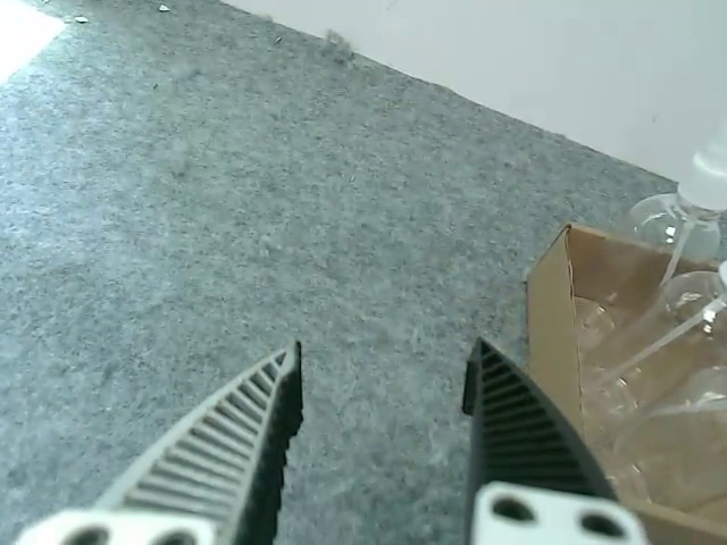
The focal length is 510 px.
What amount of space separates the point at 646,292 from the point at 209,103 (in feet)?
1.034

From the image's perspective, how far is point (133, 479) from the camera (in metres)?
0.083

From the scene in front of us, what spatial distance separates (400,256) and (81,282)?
174mm

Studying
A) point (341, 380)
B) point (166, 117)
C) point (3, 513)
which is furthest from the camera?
point (166, 117)

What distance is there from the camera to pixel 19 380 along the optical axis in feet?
0.734

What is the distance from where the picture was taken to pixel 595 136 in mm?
427

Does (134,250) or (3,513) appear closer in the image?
(3,513)

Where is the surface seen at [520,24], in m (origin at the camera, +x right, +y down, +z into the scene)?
(0.121, -0.191, 0.390)

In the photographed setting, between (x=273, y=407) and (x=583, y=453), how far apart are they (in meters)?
0.058

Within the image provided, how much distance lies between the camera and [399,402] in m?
0.249

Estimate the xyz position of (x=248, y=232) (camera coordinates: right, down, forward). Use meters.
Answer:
(-0.066, -0.026, 0.300)

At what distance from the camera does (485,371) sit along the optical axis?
0.118 metres

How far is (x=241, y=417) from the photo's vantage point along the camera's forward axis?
0.100m

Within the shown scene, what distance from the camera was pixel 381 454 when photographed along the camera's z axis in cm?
23.2

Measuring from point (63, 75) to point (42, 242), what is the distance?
6.18 inches

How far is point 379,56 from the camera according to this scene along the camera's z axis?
1.469 ft

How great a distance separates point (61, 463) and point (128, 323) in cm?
6.8

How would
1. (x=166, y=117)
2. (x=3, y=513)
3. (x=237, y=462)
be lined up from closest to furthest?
1. (x=237, y=462)
2. (x=3, y=513)
3. (x=166, y=117)

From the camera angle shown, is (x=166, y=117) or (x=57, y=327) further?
(x=166, y=117)

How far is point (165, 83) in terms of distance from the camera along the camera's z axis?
376mm

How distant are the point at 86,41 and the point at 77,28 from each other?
0.019m

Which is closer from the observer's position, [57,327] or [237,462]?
[237,462]

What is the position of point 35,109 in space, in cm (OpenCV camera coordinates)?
(-21.1, -10.8, 33.2)
